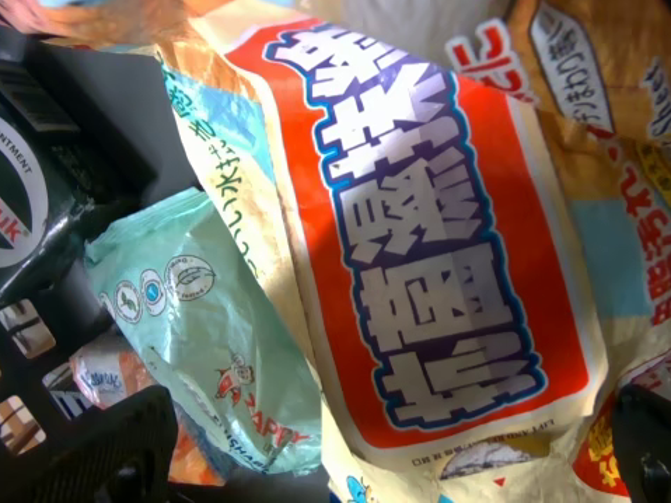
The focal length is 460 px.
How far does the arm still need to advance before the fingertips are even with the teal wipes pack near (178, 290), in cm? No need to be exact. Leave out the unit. 5
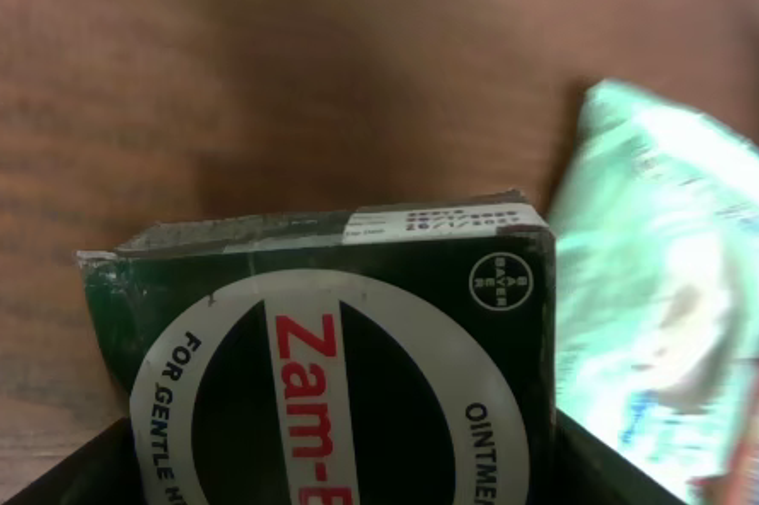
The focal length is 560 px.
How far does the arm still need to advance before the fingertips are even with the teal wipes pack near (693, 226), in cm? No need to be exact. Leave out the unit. 6
